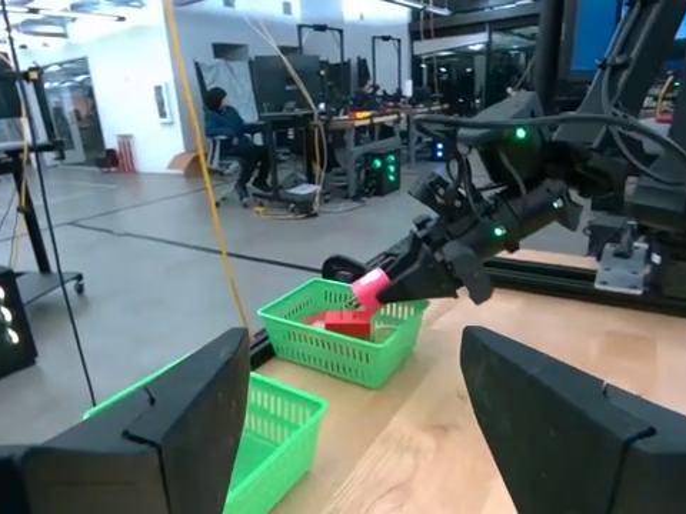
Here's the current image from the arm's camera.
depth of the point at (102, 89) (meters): 5.9
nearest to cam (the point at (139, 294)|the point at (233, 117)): point at (139, 294)
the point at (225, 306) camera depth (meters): 2.6
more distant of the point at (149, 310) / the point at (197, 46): point at (197, 46)
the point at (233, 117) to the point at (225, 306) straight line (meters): 2.7
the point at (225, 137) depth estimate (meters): 4.7
